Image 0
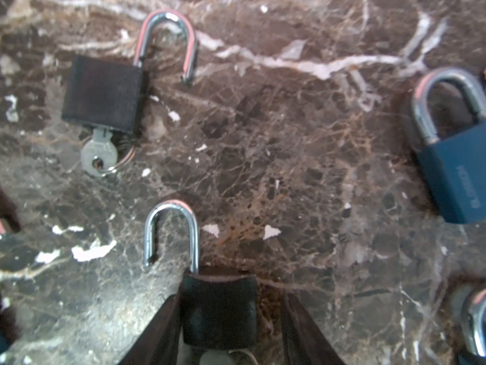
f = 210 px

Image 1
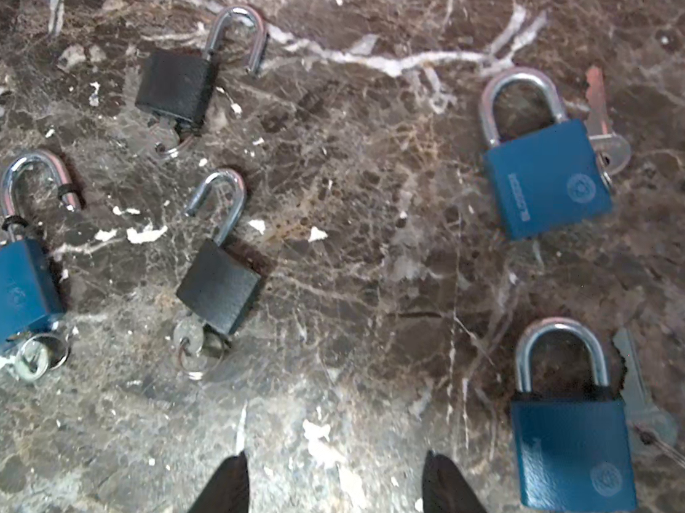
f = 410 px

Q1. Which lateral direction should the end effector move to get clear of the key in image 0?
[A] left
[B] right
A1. B

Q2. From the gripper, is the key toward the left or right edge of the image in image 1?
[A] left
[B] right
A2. B

